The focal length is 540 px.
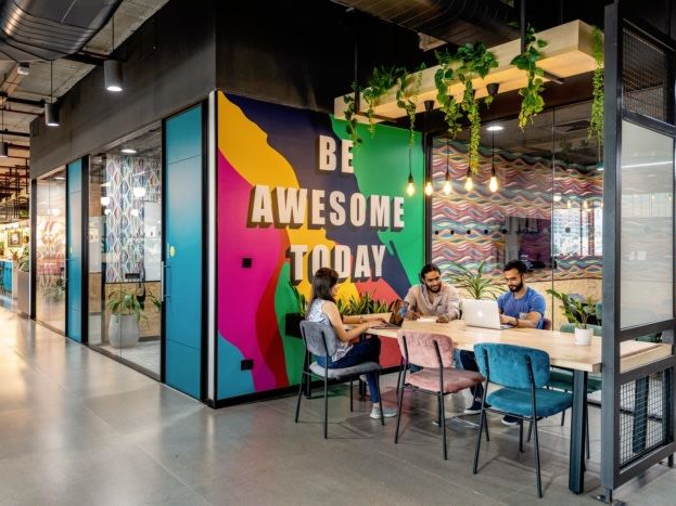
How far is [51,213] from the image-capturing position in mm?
9962

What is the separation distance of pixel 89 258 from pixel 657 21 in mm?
7707

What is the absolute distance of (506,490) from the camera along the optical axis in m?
3.38

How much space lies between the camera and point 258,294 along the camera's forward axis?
5.37 metres

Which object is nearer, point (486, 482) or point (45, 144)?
point (486, 482)

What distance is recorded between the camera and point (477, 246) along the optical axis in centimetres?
673

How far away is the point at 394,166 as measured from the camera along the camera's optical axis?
21.7 feet

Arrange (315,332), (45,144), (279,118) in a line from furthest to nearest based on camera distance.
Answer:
(45,144)
(279,118)
(315,332)

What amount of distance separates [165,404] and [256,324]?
1144 mm

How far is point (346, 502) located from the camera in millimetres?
3211

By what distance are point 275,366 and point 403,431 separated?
1599 mm

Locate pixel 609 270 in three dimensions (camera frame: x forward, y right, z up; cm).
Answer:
(328, 162, -10)

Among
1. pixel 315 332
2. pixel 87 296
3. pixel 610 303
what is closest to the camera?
pixel 610 303

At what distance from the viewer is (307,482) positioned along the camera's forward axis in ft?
11.4

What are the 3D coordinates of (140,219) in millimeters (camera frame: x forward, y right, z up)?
(6787, -2494, 425)

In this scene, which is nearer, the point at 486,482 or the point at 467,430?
the point at 486,482

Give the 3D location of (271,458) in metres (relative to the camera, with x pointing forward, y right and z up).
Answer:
(3.85, -0.47, -1.47)

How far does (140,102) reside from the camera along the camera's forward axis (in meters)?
6.34

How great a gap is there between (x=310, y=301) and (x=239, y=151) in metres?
1.63

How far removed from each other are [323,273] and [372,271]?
1887 mm

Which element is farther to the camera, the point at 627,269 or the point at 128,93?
the point at 128,93

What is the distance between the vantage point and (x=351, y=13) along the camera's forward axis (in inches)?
231

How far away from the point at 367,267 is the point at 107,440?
3.31 m
